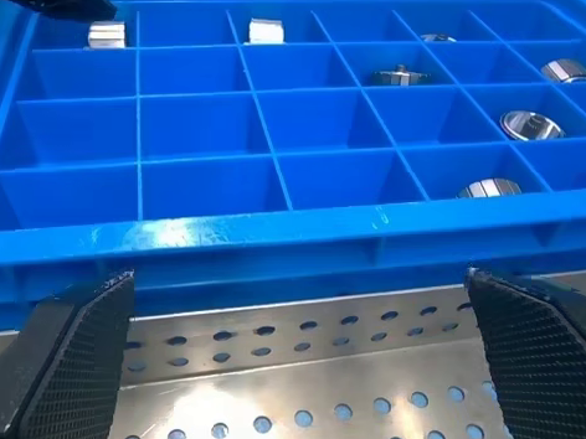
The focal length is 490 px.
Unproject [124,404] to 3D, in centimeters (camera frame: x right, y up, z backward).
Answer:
(-6.0, -6.6, -16.9)

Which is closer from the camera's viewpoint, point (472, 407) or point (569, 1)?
point (472, 407)

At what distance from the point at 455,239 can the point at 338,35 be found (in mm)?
189

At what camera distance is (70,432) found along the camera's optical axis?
0.216 feet

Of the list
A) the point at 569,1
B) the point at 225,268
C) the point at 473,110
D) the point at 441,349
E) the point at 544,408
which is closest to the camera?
the point at 544,408

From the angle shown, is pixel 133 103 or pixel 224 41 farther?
pixel 224 41

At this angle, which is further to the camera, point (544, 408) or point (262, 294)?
point (262, 294)

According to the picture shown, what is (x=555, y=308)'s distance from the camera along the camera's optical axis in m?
0.081

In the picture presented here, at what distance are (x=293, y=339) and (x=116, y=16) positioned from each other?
213mm

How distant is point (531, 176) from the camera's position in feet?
0.690

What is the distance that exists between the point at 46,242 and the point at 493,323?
0.118m

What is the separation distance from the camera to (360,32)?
32.0 centimetres

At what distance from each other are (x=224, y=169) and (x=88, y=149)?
79 mm

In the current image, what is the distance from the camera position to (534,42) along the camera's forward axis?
0.998 feet

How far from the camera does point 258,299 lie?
0.177 meters

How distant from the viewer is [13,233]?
0.451 ft

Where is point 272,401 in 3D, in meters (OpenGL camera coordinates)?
(-0.008, -0.067, -0.179)

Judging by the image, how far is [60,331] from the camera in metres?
0.067

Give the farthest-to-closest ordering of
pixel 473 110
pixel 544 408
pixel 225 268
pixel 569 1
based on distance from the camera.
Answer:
pixel 569 1 > pixel 473 110 > pixel 225 268 > pixel 544 408

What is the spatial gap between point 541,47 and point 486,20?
0.047 m

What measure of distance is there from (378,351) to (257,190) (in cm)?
8.4

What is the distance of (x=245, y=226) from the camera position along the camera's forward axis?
0.501 feet

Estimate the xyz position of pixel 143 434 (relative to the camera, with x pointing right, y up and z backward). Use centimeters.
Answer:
(-5.2, -7.4, -16.3)
